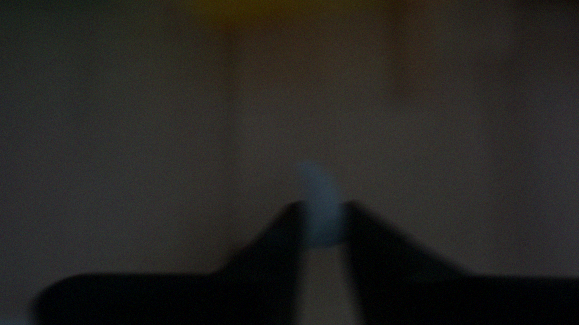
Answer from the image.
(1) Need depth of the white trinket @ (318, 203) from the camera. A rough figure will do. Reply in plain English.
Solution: The white trinket @ (318, 203) is at a depth of 108 millimetres.
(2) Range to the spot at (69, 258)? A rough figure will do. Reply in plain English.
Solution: The spot at (69, 258) lies at roughly 123 millimetres from the camera.
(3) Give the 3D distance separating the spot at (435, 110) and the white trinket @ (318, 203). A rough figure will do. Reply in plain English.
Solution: Straight-line distance, the spot at (435, 110) to the white trinket @ (318, 203): 74 millimetres.
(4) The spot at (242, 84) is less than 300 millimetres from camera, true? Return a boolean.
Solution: true
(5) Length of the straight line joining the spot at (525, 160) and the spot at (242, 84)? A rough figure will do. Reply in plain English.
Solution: The distance of the spot at (525, 160) from the spot at (242, 84) is about 135 millimetres.
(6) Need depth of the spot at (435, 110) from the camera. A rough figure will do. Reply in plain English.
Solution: In camera coordinates, the spot at (435, 110) has a depth of 135 millimetres.
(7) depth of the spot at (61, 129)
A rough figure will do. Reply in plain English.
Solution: The spot at (61, 129) lies at roughly 129 millimetres from the camera.
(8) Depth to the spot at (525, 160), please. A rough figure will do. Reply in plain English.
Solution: In this image, the depth of the spot at (525, 160) is roughly 134 millimetres.
